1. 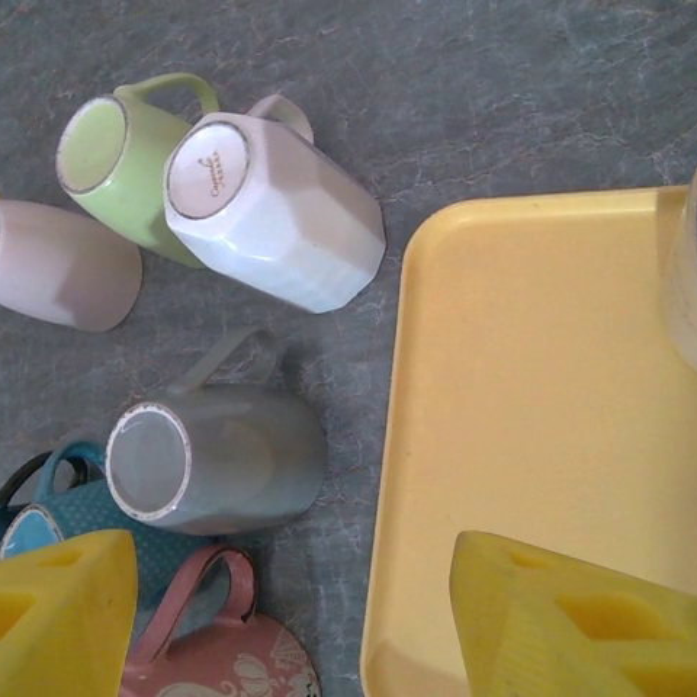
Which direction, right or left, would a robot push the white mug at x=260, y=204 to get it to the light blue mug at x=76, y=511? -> left
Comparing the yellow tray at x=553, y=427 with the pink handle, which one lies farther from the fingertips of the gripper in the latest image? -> the pink handle
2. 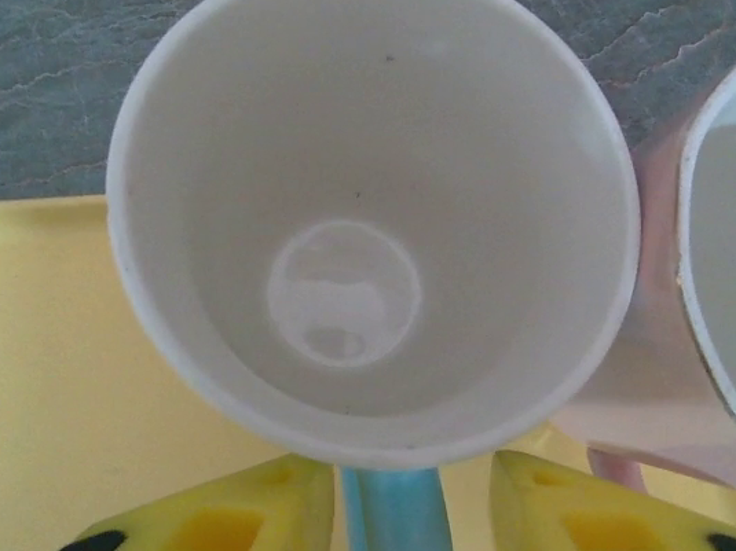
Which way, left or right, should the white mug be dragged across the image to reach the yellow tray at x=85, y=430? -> left
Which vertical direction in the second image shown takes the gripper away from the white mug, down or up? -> down
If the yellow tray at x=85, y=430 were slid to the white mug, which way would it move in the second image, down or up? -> up
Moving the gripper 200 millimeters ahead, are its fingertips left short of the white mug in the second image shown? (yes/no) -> no
